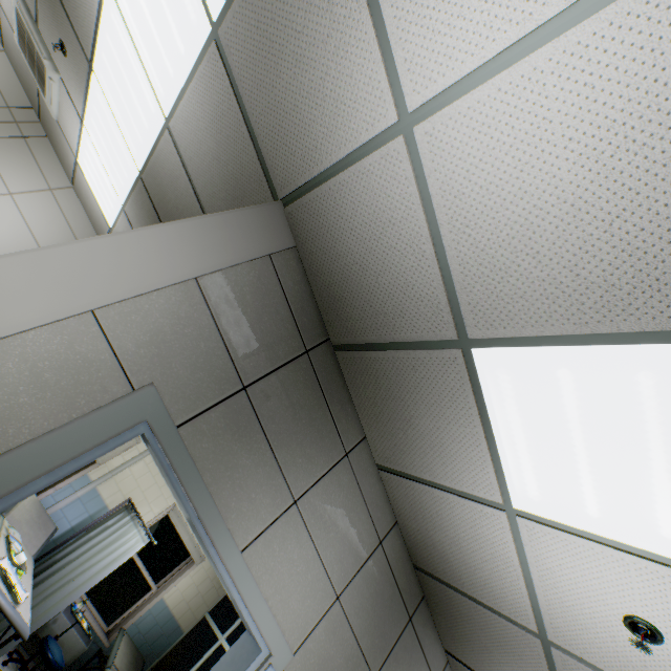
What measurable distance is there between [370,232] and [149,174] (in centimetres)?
273

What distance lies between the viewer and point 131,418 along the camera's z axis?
154 centimetres

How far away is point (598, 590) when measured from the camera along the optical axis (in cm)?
166

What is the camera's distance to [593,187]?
1063mm

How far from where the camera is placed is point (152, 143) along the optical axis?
297cm

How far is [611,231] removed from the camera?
108 centimetres

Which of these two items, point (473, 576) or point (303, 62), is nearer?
point (303, 62)

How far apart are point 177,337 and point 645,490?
7.04 feet

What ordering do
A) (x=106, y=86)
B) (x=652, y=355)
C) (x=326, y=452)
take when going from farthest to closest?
1. (x=106, y=86)
2. (x=326, y=452)
3. (x=652, y=355)

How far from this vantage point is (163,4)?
6.99 feet

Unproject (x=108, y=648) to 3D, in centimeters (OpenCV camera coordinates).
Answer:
(-371, 512, 549)

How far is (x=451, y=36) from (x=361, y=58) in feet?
1.32

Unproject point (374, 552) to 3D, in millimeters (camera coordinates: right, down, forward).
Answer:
(299, 1645, 2549)

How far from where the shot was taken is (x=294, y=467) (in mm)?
2119

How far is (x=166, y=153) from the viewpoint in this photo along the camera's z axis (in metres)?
2.88

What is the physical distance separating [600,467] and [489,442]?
47cm

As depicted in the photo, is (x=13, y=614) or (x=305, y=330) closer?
(x=305, y=330)

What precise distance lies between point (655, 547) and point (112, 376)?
95.7 inches

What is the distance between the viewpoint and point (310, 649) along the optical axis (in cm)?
213

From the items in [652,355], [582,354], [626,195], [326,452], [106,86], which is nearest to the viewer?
[626,195]

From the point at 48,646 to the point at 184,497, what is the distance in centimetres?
443

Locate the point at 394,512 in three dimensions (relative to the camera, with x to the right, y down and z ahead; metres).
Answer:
(0.47, 1.41, 2.67)

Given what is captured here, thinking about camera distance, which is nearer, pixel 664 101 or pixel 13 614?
pixel 664 101
